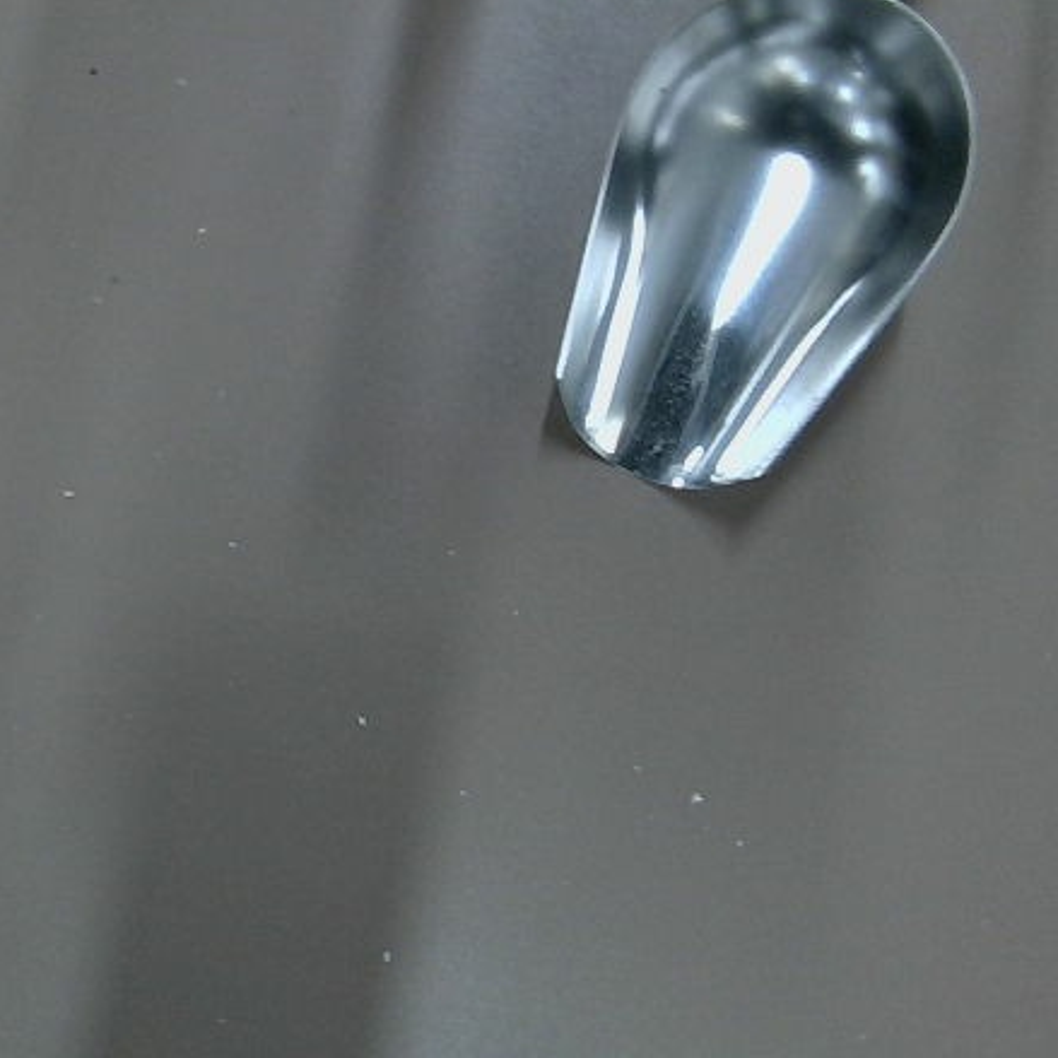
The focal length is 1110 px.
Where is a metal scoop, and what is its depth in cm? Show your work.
Location: (791, 155)
Opposite edges: (615, 140), (942, 234)
Span in pixels = √((942 − 615)² + (234 − 140)²) = 340 px
Physical span ≈ 9.6 cm
Depth = focal length × physical span / span in pixels = 1110 × 9.6 / 340 = 31.3 cm
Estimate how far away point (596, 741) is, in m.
0.337
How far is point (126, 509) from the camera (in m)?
0.356
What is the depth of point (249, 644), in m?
0.348
